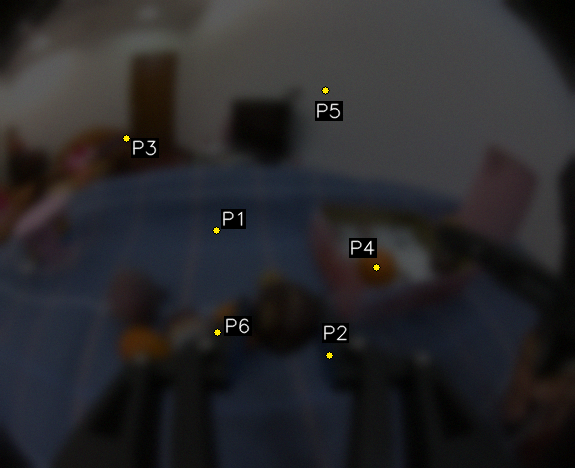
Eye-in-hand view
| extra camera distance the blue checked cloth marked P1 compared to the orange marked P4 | 0.07 metres. |
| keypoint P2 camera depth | 0.07 metres. |
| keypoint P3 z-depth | 2.38 metres. |
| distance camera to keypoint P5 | 1.18 metres. |
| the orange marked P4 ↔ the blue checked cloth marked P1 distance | 0.20 metres. |
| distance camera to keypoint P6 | 0.08 metres. |
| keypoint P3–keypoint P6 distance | 3.62 metres. |
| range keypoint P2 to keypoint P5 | 1.57 metres. |
